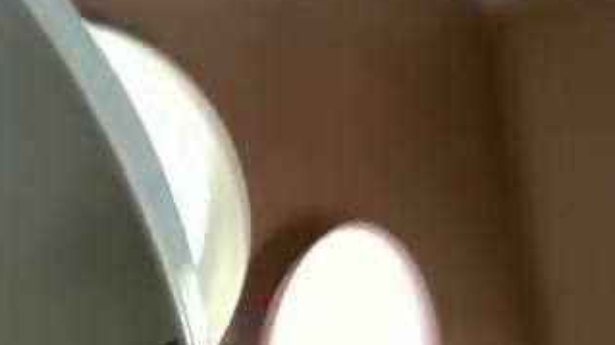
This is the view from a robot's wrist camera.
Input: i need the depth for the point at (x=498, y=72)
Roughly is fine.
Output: 83 cm
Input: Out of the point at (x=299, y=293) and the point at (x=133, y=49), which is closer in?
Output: The point at (x=133, y=49)
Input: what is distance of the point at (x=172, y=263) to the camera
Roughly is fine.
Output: 10 cm
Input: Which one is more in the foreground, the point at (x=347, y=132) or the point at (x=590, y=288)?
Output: The point at (x=347, y=132)
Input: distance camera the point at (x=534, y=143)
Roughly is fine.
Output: 79 cm
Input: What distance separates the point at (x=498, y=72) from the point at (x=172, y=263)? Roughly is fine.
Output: 79 cm
